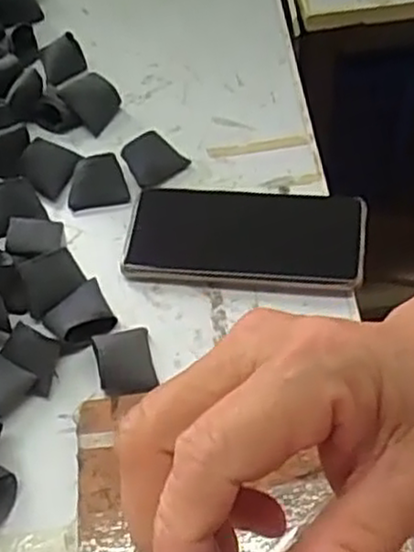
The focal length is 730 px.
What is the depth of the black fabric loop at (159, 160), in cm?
53.9
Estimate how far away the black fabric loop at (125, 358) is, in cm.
45.4
